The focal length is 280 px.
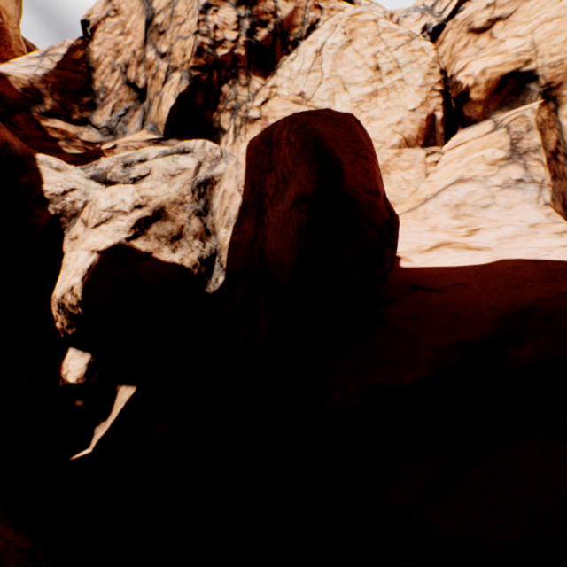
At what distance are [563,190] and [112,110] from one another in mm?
24028

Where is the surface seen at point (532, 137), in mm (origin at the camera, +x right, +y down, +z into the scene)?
(8916, -5229, 10172)

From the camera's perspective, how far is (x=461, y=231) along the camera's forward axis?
7.23 metres

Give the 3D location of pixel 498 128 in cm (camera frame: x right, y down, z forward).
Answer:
(863, -621, 1138)

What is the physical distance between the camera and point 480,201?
355 inches

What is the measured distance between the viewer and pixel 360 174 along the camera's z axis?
147 inches

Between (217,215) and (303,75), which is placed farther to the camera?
(303,75)

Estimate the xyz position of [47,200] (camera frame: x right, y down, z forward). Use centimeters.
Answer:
(-655, -230, 786)

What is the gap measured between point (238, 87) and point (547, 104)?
46.3 ft

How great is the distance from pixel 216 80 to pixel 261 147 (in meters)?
13.8

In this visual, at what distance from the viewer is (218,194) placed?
6.47 meters

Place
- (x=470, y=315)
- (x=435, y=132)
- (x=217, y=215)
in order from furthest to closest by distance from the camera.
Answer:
(x=435, y=132)
(x=217, y=215)
(x=470, y=315)

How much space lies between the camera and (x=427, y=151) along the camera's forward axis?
516 inches

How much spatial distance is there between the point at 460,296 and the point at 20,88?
23753mm

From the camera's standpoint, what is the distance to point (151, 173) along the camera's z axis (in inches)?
301

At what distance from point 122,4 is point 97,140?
9541 millimetres

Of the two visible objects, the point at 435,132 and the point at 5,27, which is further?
the point at 5,27

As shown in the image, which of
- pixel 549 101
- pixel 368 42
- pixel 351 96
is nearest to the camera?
pixel 549 101

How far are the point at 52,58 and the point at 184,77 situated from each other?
402 inches

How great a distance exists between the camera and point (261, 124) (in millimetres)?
14734

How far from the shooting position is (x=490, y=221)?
7.79 m

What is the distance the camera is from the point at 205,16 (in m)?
15.6

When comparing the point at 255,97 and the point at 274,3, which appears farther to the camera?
the point at 274,3
